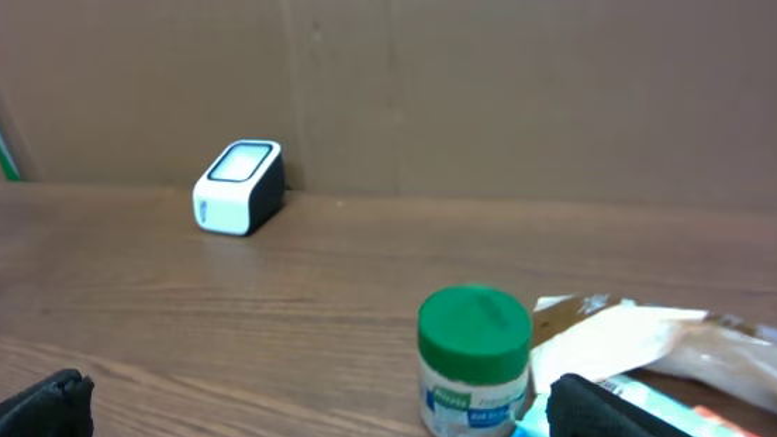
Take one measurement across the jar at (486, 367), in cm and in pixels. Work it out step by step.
Real size ≈ 6.0 cm
Edge pixels: (420, 367), (528, 367)
Size in pixels = 528 − 420 = 108 px
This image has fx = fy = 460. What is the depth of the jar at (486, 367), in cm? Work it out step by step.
Distance = focal length × real size / size in pixels = 460 × 6.0 / 108 = 25.6 cm
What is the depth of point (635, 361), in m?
0.260
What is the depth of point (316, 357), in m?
0.373
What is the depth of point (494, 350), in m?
0.244
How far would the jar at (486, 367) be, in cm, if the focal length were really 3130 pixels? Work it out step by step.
Distance = focal length × real size / size in pixels = 3130 × 6.0 / 108 = 173.9 cm
